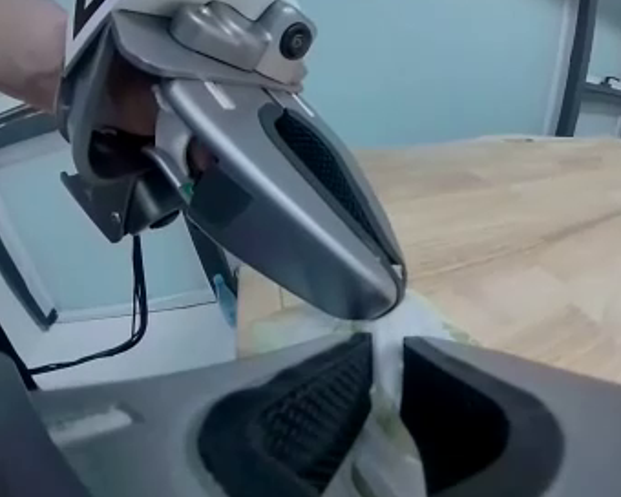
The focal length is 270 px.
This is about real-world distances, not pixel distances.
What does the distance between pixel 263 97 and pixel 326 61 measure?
2.590ft

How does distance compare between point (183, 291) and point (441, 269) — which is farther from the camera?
point (183, 291)

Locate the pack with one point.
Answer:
(421, 311)

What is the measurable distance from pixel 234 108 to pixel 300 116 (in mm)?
39

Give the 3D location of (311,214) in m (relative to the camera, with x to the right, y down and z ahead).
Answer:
(0.000, -0.012, 0.102)

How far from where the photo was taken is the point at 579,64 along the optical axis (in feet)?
2.266

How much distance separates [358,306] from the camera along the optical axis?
11.2 centimetres

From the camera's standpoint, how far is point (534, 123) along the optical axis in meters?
0.952

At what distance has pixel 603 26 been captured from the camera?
2.032ft

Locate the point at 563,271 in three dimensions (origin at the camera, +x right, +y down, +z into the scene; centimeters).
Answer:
(25.4, 3.5, 21.1)

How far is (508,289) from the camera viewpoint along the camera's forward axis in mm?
212

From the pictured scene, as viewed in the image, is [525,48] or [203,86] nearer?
[203,86]

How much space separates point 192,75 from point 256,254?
74mm

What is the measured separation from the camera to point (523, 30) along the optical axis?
67.6 cm

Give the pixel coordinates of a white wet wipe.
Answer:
(386,465)

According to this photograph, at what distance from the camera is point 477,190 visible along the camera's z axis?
0.368m

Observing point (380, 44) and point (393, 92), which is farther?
point (393, 92)

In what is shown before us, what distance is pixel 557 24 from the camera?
0.649m

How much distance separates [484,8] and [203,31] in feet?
3.742
